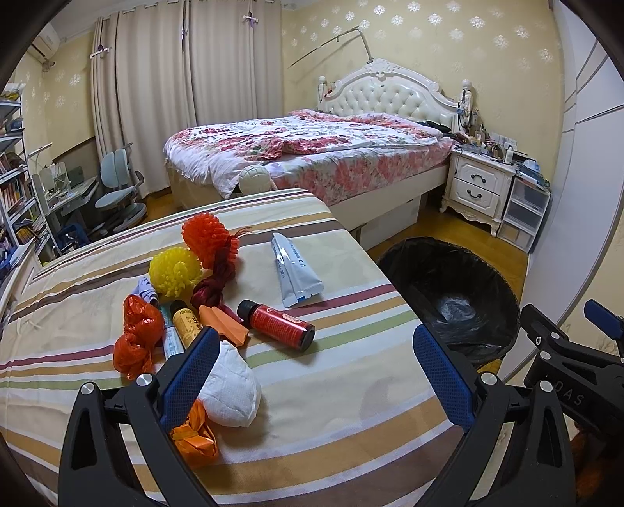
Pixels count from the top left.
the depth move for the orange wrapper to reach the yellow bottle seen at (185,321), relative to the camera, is farther
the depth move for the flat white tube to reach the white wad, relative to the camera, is closer
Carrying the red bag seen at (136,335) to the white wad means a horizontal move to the right in the frame.
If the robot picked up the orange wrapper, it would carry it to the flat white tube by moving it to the right in the frame.
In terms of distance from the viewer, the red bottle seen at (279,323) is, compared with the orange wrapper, farther.
